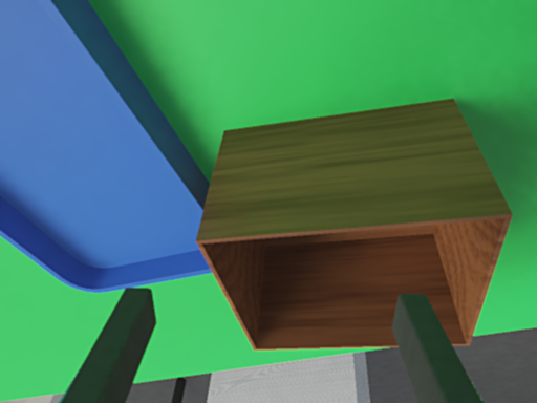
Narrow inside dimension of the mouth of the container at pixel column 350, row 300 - 0.09 metres
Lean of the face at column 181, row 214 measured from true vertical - 90 deg
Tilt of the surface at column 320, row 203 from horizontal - 90 deg
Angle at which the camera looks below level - 45 deg
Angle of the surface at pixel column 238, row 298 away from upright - 0 deg
